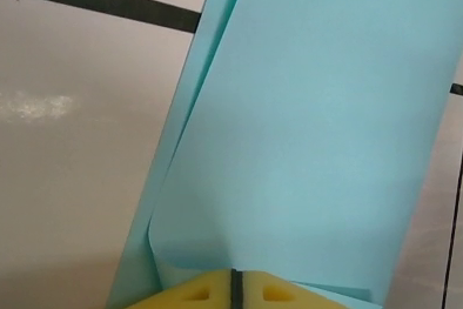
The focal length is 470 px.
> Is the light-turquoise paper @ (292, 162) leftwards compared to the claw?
nope
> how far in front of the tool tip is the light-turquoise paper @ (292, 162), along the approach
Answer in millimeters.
around 25 mm
